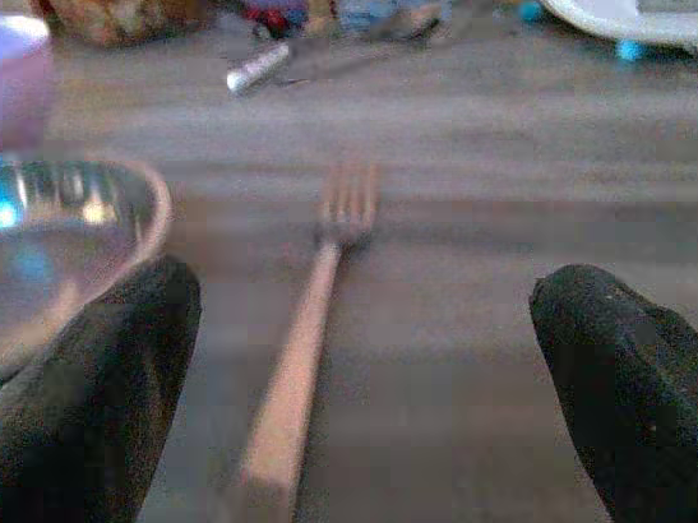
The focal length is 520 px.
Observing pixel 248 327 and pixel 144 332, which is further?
pixel 248 327

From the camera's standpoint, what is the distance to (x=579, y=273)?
91mm

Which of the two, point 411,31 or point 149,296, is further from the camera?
point 411,31

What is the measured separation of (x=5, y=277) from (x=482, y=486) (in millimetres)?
173

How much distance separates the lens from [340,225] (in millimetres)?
196

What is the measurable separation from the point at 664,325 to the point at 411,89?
0.28 m

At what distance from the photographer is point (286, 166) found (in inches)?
9.54

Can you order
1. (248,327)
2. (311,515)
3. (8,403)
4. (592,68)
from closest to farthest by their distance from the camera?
1. (8,403)
2. (311,515)
3. (248,327)
4. (592,68)

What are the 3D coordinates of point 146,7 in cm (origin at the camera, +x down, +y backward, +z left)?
(-22.8, -44.7, 18.2)

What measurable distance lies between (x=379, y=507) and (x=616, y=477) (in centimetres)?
5.1

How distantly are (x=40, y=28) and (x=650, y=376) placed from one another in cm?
32.0

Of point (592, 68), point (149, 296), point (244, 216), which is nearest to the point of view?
point (149, 296)

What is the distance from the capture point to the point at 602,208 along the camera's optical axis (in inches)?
7.79

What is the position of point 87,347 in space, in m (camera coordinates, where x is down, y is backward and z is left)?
(0.011, -0.065, 0.034)

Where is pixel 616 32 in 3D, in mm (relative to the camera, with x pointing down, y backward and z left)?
(-152, -345, -178)

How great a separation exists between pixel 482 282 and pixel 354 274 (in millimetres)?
42

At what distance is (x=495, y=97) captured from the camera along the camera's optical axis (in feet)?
0.99

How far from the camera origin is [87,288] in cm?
17.1

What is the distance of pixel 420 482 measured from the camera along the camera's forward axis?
4.43 inches

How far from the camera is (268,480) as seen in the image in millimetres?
113

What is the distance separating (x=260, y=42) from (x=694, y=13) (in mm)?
319

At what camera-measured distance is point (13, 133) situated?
222 mm

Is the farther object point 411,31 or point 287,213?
point 411,31
